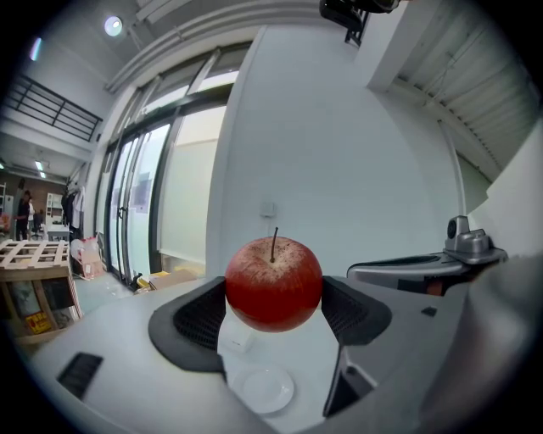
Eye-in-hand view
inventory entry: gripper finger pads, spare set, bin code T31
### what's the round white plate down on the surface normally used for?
it's normally used for serving or holding food.

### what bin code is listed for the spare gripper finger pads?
the bin code listed is T31.

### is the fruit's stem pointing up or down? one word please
up

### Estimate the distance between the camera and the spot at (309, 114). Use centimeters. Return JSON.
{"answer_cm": 71.6}

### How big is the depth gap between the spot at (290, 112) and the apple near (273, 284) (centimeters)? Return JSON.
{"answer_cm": 64.1}

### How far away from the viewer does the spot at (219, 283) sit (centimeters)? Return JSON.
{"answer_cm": 9.3}

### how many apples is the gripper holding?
the gripper is holding one apple.

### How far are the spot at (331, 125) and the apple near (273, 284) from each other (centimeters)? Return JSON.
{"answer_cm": 96.9}

